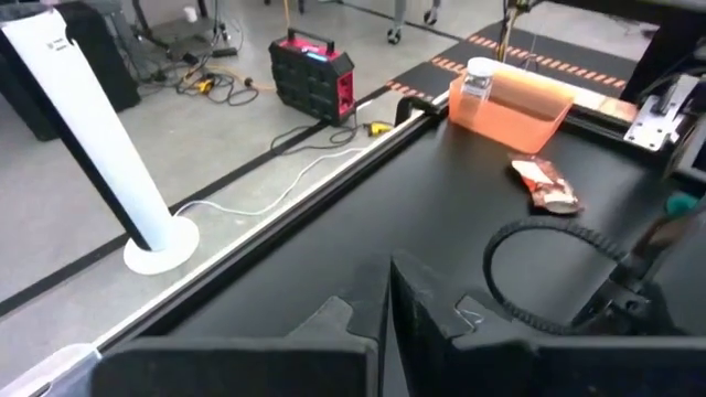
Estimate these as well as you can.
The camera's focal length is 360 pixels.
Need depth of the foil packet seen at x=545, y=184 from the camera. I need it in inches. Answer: roughly 20.4in
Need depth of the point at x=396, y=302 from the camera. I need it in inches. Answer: roughly 3.5in
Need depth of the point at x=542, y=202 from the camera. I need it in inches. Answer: roughly 19.5in
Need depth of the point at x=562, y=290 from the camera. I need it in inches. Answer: roughly 16.5in
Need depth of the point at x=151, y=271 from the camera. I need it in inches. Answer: roughly 56.5in
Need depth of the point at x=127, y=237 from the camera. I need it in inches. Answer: roughly 62.4in
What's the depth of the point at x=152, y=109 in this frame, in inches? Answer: roughly 92.4in
